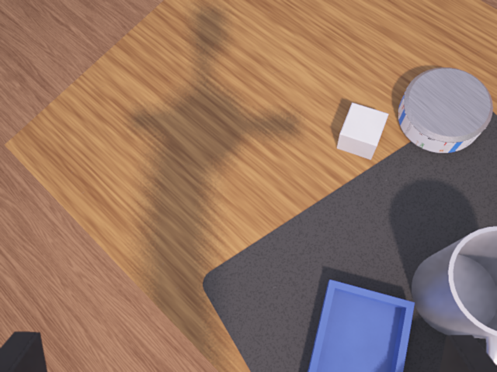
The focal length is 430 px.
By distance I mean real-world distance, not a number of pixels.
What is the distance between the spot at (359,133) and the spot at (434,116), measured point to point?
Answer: About 7.6 centimetres
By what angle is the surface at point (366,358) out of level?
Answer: About 0 deg
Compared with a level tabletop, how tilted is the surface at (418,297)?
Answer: About 90 deg
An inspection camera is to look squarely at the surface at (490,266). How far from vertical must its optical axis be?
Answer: About 90 deg
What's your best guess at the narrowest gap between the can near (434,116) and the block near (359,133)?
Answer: About 1.8 centimetres
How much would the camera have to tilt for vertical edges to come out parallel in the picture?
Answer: About 70 deg
